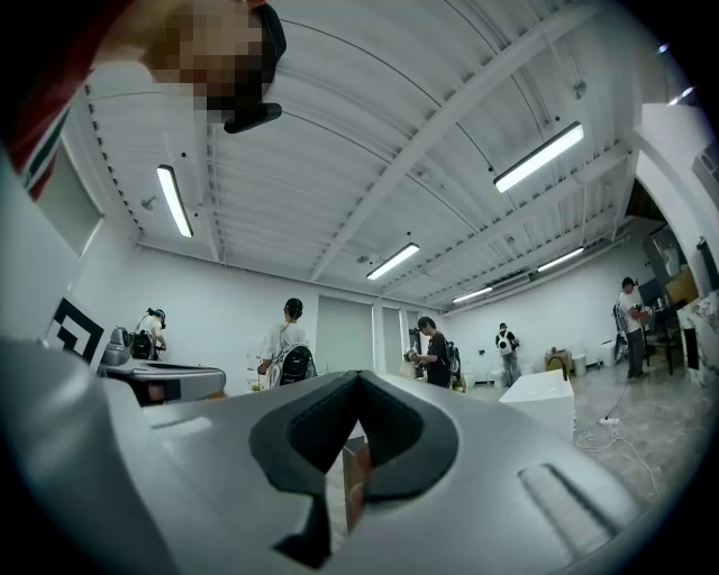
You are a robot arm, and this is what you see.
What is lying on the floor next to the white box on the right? A white cable.
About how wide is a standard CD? About 12 cm across.
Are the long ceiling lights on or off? They are on.
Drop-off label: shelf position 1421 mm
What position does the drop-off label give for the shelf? 1421 mm
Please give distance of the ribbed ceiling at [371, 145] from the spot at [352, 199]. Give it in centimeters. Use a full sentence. Measured in 3D, the distance from the ribbed ceiling at [371, 145] to the spot at [352, 199] is 67 centimetres.
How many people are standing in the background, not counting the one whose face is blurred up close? There are five people in the background.
